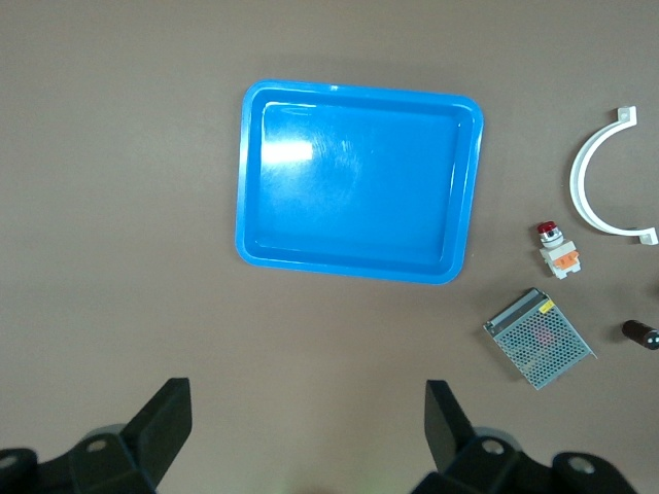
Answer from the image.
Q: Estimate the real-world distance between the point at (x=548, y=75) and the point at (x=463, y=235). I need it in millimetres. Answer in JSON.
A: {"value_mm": 253}
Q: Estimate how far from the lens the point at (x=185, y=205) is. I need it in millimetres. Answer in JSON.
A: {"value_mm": 612}
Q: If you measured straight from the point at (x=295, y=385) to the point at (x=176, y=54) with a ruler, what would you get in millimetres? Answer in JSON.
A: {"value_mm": 539}
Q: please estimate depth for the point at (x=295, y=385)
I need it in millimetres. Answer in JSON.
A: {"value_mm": 652}
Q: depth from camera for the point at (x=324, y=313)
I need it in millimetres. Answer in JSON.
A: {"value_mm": 629}
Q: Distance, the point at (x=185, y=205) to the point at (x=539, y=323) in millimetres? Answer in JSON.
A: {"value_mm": 556}
